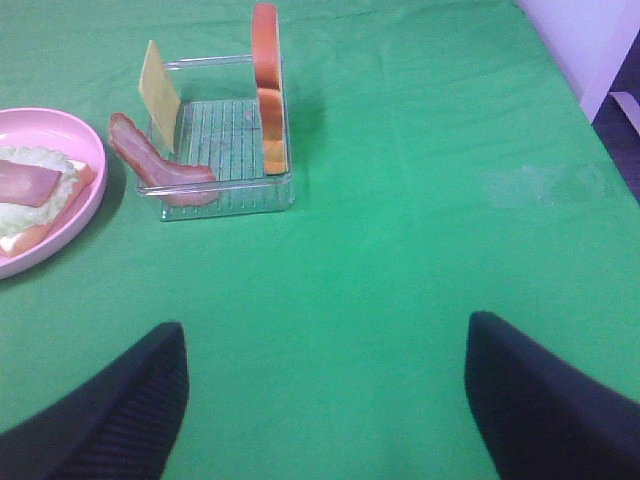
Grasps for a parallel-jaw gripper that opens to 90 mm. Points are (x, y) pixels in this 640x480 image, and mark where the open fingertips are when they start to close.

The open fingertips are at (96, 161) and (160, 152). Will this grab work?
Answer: Yes

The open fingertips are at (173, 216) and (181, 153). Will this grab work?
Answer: Yes

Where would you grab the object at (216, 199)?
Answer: [[200, 222], [202, 162]]

